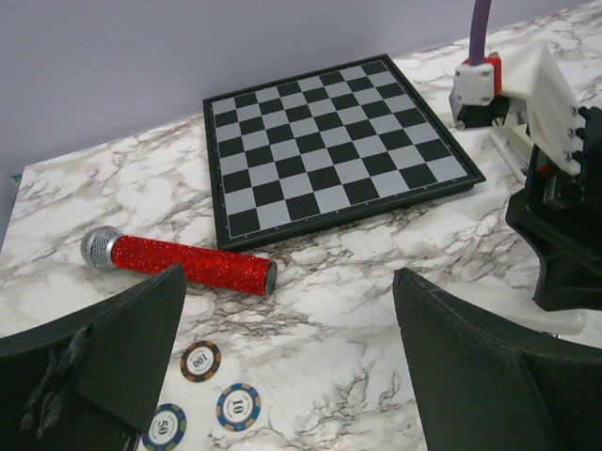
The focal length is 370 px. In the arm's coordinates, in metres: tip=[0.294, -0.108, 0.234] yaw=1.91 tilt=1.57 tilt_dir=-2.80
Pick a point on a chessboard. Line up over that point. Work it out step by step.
Chessboard: pixel (318, 150)
Spot straight below the gripper: (329, 412)
Offset right in the picture ≈ 0.001 m
Offset up in the picture ≈ 0.313 m
Picture right, in the arm's axes = (cos(yaw), sin(yaw)) = (cos(1.91), sin(1.91)) = (-0.333, 0.943)
Picture up, in the arm's axes = (-sin(yaw), cos(yaw)) = (-0.943, -0.333)
Move = offset right × picture right + offset up × picture up = 0.001 × (-0.333, 0.943) + 0.313 × (-0.943, -0.333) = (-0.295, -0.103) m
Goal = tip + move = (0.294, -0.108) + (-0.295, -0.103) = (-0.001, -0.211) m
Distance to move = √((-0.295)² + (-0.103)²) = 0.312 m
Lined up before the move (within 0.02 m)? 0.312 ≥ 0.02, so no
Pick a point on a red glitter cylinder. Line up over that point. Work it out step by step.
Red glitter cylinder: pixel (249, 274)
Spot straight below the gripper: (329, 412)
Offset right in the picture ≈ -0.072 m
Offset up in the picture ≈ 0.121 m
Picture right, in the arm's axes = (cos(yaw), sin(yaw)) = (cos(1.91), sin(1.91)) = (-0.333, 0.943)
Picture up, in the arm's axes = (-sin(yaw), cos(yaw)) = (-0.943, -0.333)
Move = offset right × picture right + offset up × picture up = -0.072 × (-0.333, 0.943) + 0.121 × (-0.943, -0.333) = (-0.090, -0.108) m
Goal = tip + move = (0.294, -0.108) + (-0.090, -0.108) = (0.204, -0.216) m
Distance to move = √((-0.090)² + (-0.108)²) = 0.141 m
Lined up before the move (within 0.02 m)? 0.141 ≥ 0.02, so no
